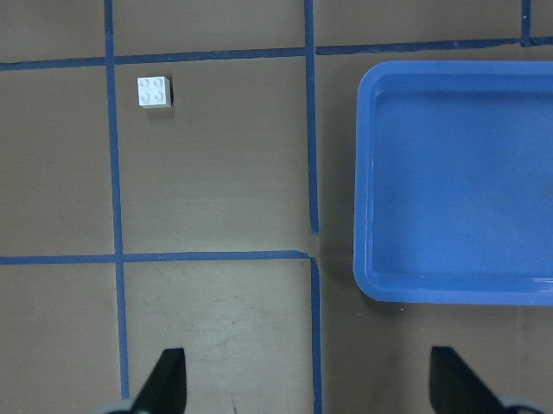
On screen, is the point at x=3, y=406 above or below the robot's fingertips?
below
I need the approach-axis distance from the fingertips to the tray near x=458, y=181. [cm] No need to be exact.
about 31 cm
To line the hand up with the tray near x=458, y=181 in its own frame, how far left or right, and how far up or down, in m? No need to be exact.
right: 0.20 m, up: 0.06 m
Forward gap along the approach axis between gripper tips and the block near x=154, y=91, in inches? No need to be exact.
about 13 in
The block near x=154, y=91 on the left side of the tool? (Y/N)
Y
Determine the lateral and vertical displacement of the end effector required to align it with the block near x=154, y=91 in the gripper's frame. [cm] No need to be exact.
left: 16 cm, up: 16 cm
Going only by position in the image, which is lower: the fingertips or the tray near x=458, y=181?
the fingertips
